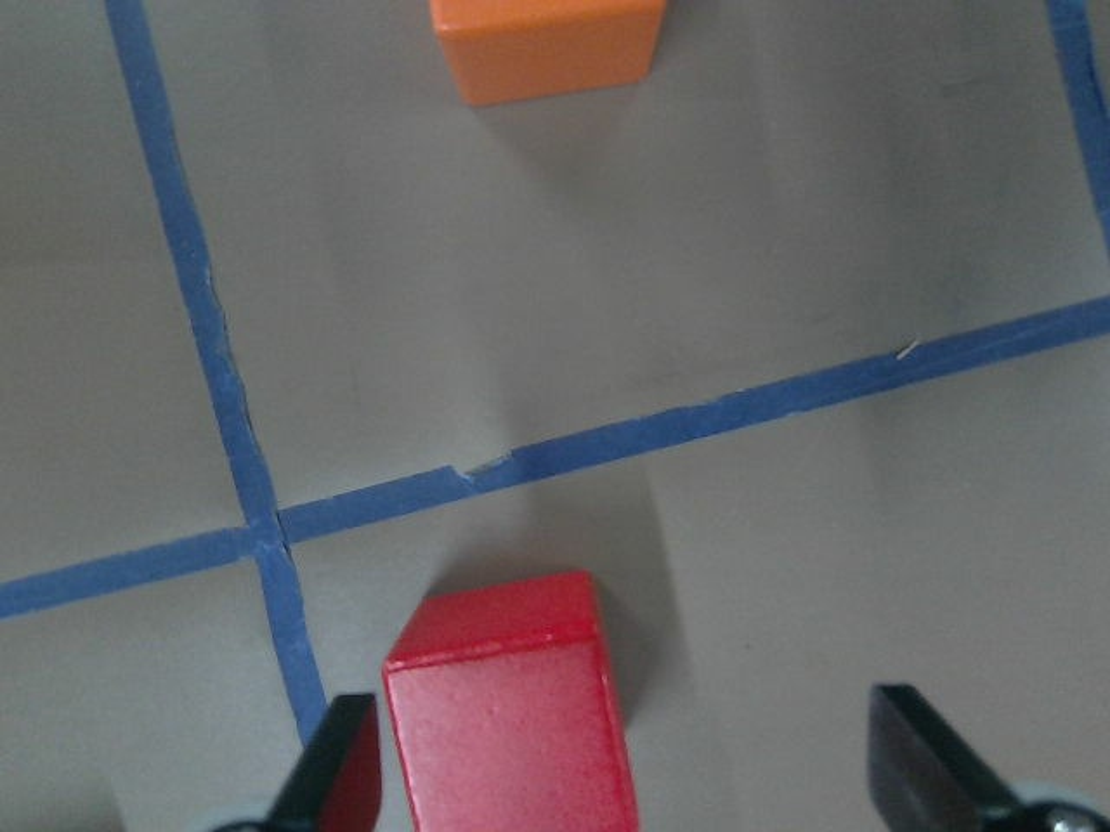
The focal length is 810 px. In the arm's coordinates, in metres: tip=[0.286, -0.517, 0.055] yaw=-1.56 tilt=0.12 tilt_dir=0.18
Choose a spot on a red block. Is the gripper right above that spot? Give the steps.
Red block: at (502, 704)
Going straight down, the gripper lands at: (615, 685)
Gap right in the picture ≈ -0.024 m
Gap up in the picture ≈ -0.003 m
Picture right, in the arm's axes = (cos(yaw), sin(yaw)) = (cos(-1.56), sin(-1.56)) = (0.011, -1.000)
Picture up, in the arm's axes = (-sin(yaw), cos(yaw)) = (1.000, 0.011)
Move = gap right · picture right + gap up · picture up = -0.024 · (0.011, -1.000) + (-0.003) · (1.000, 0.011) = (-0.003, 0.024) m
Target = tip + move = (0.286, -0.517) + (-0.003, 0.024) = (0.283, -0.493) m
Length of the move = √((-0.003)² + 0.024²) = 0.024 m
Lined up (within 0.02 m)? 0.024 ≥ 0.02, so no
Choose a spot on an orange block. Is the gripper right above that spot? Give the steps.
Orange block: at (545, 44)
Going straight down, the gripper lands at: (615, 685)
Gap right in the picture ≈ -0.012 m
Gap up in the picture ≈ 0.141 m
Picture right, in the arm's axes = (cos(yaw), sin(yaw)) = (cos(-1.56), sin(-1.56)) = (0.011, -1.000)
Picture up, in the arm's axes = (-sin(yaw), cos(yaw)) = (1.000, 0.011)
Move = gap right · picture right + gap up · picture up = -0.012 · (0.011, -1.000) + 0.141 · (1.000, 0.011) = (0.141, 0.014) m
Target = tip + move = (0.286, -0.517) + (0.141, 0.014) = (0.427, -0.503) m
Length of the move = √(0.141² + 0.014²) = 0.142 m
Lined up (within 0.02 m)? 0.142 ≥ 0.02, so no
